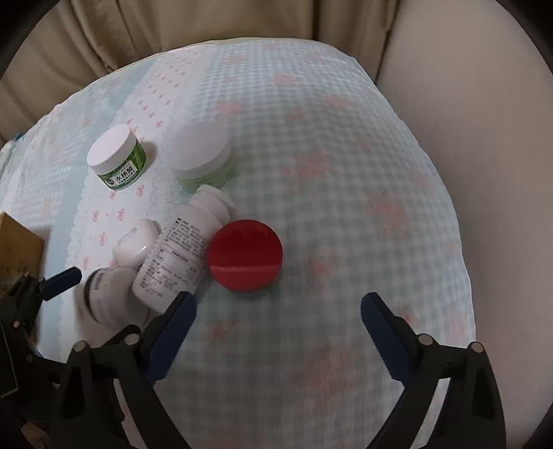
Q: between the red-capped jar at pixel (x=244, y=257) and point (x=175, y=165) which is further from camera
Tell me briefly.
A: Probably point (x=175, y=165).
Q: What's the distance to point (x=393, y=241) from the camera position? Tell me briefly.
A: Roughly 7.3 inches.
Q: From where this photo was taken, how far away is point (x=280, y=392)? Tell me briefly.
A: Looks like 5.3 inches.
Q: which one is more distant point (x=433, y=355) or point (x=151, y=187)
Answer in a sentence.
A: Point (x=151, y=187) is further away.
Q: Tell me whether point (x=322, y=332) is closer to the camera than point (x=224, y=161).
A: yes
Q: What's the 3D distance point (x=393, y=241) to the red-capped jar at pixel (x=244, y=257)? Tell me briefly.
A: Straight line: 5.7 inches.
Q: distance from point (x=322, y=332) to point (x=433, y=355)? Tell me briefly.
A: Approximately 4.3 inches.
